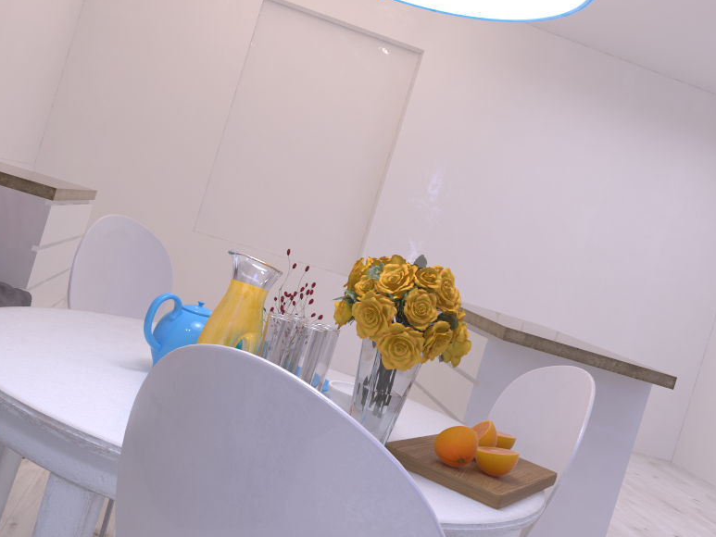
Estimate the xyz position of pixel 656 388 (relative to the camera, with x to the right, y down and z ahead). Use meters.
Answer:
(2.40, 0.97, 6.63)

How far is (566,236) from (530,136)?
0.83 m

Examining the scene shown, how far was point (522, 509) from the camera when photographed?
4.42ft

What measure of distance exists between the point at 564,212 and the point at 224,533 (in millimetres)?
5924

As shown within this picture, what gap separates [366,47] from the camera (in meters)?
6.13

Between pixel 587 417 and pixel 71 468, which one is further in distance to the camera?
pixel 587 417

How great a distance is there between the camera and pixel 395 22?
601 centimetres

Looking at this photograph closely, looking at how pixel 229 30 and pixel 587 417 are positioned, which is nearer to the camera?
pixel 587 417

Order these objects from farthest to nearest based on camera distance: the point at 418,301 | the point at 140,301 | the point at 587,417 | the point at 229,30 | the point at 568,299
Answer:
the point at 568,299, the point at 229,30, the point at 140,301, the point at 587,417, the point at 418,301

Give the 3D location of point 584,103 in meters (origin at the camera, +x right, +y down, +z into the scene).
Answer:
(1.76, -1.28, 6.32)

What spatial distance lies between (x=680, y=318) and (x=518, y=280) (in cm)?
142

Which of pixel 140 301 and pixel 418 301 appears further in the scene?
pixel 140 301

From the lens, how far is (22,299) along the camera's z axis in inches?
105

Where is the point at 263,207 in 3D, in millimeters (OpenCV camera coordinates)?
(-701, -451, 6091)

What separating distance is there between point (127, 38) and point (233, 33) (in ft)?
2.41

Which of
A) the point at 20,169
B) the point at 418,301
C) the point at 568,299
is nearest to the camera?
the point at 418,301

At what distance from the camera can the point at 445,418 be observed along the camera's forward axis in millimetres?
1944

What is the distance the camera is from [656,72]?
6.41m

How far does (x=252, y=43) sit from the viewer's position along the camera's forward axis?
5.98 meters

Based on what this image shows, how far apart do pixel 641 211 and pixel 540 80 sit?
4.35ft

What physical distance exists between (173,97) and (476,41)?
2.28 meters

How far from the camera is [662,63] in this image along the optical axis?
6.15 meters

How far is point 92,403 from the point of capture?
3.97 feet
